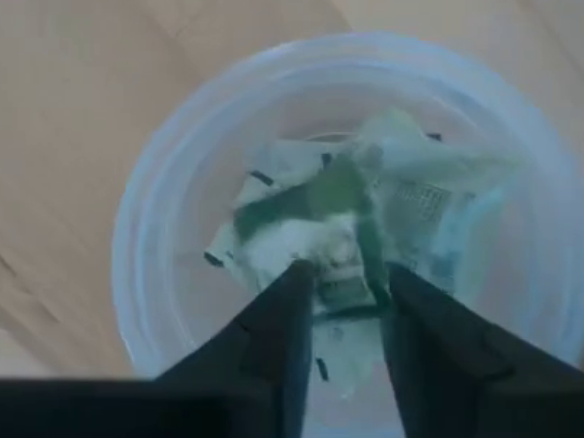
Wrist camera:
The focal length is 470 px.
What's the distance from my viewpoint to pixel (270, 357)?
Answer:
6.2 cm
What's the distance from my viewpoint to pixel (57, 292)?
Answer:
16.3 cm
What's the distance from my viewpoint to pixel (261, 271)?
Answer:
11.3 cm
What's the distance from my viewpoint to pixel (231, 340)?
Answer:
6.7 cm
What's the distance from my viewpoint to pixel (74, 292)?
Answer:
16.3 cm
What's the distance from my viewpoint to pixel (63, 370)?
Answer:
16.8 cm
